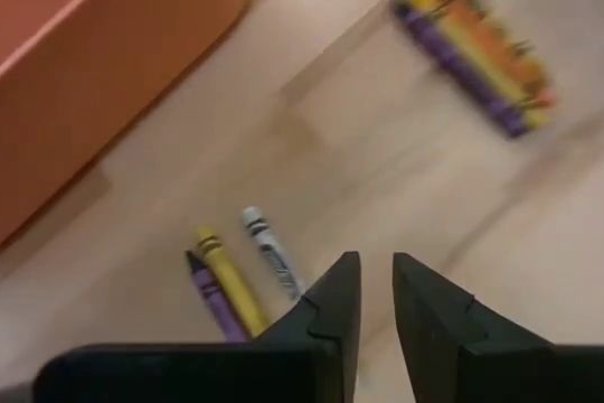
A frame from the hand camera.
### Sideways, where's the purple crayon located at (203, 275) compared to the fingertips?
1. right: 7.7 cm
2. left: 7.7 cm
2.

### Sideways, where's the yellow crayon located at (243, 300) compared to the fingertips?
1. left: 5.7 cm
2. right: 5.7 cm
1.

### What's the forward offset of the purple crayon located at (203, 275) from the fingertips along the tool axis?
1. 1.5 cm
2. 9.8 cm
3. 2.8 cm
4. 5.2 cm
4.

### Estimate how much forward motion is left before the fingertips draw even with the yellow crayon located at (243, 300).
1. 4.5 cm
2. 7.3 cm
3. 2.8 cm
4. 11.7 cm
1.

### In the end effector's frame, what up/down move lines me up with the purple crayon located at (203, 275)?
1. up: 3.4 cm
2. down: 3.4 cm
2.

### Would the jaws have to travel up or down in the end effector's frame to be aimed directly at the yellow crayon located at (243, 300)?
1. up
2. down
2.

